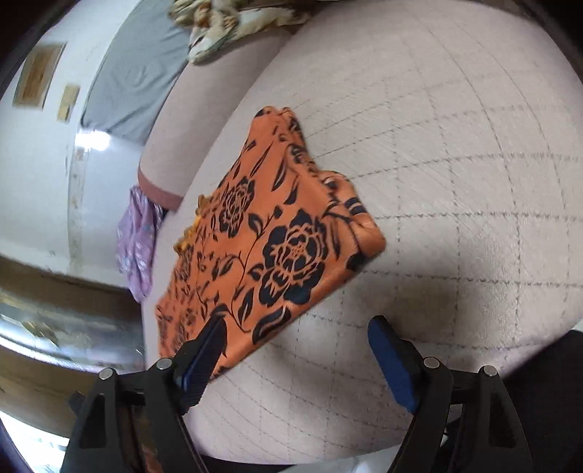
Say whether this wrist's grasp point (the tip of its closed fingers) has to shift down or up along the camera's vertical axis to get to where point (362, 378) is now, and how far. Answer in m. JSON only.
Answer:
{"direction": "down", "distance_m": 0.032}

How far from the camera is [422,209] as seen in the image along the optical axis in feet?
0.36

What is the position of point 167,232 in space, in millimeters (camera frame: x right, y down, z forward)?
(-423, -83, 660)

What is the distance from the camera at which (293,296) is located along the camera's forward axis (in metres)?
0.15

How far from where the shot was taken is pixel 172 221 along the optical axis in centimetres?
65.7

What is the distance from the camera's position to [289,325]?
165mm

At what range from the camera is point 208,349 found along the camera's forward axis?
3.40 inches

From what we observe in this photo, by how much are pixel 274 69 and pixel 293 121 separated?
344mm

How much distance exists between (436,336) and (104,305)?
155.3 cm

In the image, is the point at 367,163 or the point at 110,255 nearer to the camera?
the point at 367,163

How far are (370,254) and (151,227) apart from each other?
33.39 inches

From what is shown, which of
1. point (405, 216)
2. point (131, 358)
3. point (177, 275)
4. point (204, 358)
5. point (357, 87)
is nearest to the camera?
point (204, 358)

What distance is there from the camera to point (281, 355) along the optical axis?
0.537 ft

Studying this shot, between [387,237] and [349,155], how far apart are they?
0.251ft

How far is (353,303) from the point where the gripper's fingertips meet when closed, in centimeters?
3.5

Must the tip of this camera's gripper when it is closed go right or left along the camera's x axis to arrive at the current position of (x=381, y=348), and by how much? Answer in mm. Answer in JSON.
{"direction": "right", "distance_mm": 37}

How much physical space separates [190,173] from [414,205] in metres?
0.67

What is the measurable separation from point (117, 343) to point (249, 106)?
53.78 inches

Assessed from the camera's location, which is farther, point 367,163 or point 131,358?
point 131,358

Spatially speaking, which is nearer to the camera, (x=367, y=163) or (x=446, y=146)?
(x=446, y=146)

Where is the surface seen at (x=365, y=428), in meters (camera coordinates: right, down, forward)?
(0.040, 0.099, 0.099)

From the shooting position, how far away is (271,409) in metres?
0.16

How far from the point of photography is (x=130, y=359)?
0.96m

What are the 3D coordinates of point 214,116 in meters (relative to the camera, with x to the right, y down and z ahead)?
(-0.222, -0.385, 0.503)

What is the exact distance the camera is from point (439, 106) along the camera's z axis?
10.5cm

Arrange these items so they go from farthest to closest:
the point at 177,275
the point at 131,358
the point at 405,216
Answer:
the point at 131,358 > the point at 177,275 > the point at 405,216

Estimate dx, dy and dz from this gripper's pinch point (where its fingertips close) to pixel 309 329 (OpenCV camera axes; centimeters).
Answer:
(0.8, 1.3, 2.1)
